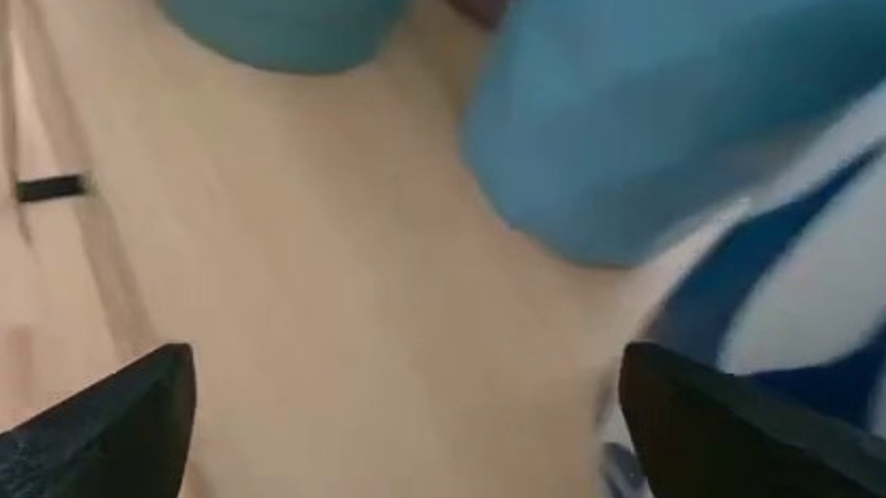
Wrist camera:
Query: What translation of the gripper, in its own frame, lands the fingertips on the blue mug near (700, 52)? I need it in cm. Return JSON. Count right and up and forward as positive.
Result: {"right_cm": 5.5, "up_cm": 4.4, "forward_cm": 4.0}
Query: What translation of the gripper, in its own frame, lands the fingertips on the blue-patterned white mug near (872, 331)? I need it in cm. Return JSON. Count right and up and forward as positive.
Result: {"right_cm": 5.4, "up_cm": 1.6, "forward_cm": -1.9}
